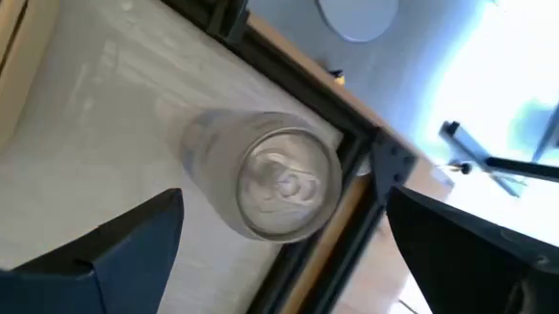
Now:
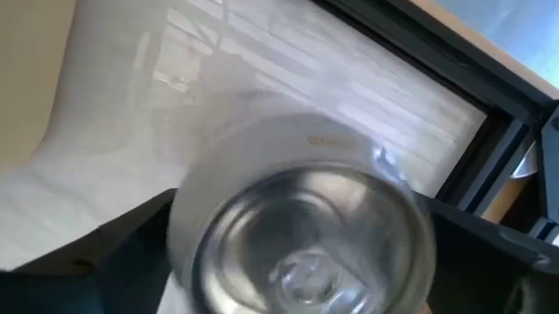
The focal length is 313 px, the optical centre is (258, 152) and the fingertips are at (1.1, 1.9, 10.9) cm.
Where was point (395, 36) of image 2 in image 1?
[283, 78]
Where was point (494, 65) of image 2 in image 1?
[343, 102]
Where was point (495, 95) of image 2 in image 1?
[345, 122]
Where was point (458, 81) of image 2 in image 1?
[323, 111]
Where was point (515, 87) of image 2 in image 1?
[354, 117]
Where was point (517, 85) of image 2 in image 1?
[355, 116]
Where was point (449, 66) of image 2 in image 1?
[317, 101]
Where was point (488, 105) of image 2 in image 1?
[342, 128]
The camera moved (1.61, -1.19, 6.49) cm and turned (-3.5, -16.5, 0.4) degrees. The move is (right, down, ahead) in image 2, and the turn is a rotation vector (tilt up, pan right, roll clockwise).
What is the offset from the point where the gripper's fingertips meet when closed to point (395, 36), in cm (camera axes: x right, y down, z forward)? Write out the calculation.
Match in image 1: (283, 78)
Lens distortion: small
Without the rotation = (283, 78) rotated by (3.5, 16.5, -0.4) degrees = (379, 51)
Shift in x = 379 - 395 = -16 px
Pixels from centre = 379 - 258 = 121 px
Depth = (focal length × move right - pixels from centre × move ahead) / shift = (313 × 1.61 - 121 × 6.49) / (-16) = (503.93 - 785.29) / (-16) = -281.36 / (-16) = 17.6 cm
Right of the camera = (x - centre x) × depth / focal length = (395 - 258) × 17.6 / 313 = 7.7 cm
Down from the camera = (y - centre y) × depth / focal length = (36 - 152) × 17.6 / 313 = -6.5 cm
Offset = (right, down, depth) - fingertips = (7.7, -6.5, 17.6) - (1.1, 1.9, 10.9) = (6.6, -8.4, 6.7) cm
Would closing now pinch that exact spot? no
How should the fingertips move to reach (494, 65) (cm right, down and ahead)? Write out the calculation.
Match in image 1: (343, 102)
Lens distortion: small
Without the rotation = (343, 102) rotated by (3.5, 16.5, -0.4) degrees = (453, 73)
Shift in x = 453 - 494 = -41 px
Pixels from centre = 453 - 258 = 195 px
Depth = (focal length × move right - pixels from centre × move ahead) / shift = (313 × 1.61 - 195 × 6.49) / (-41) = (503.93 - 1265.55) / (-41) = -761.62 / (-41) = 18.6 cm
Right of the camera ≈ 14.2 cm
Down from the camera ≈ -5.3 cm
Offset = (right, down, depth) - fingertips = (14.2, -5.3, 18.6) - (1.1, 1.9, 10.9) = (13.1, -7.2, 7.7) cm
Would closing now pinch that exact spot? no
